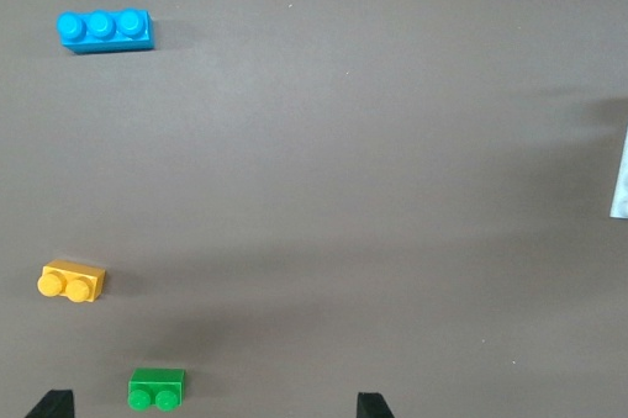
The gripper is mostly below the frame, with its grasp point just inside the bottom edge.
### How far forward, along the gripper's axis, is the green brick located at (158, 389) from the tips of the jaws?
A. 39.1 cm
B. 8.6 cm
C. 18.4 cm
A

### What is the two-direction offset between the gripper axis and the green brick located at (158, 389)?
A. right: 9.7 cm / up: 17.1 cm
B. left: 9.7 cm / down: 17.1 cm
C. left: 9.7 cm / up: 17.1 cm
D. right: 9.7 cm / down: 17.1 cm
B

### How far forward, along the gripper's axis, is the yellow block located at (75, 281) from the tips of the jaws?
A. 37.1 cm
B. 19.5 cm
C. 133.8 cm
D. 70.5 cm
A

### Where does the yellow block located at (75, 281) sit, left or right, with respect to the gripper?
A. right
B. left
B

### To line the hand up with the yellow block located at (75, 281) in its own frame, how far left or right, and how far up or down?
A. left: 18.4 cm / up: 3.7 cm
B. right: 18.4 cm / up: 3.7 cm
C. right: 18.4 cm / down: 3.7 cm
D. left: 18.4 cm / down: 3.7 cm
D

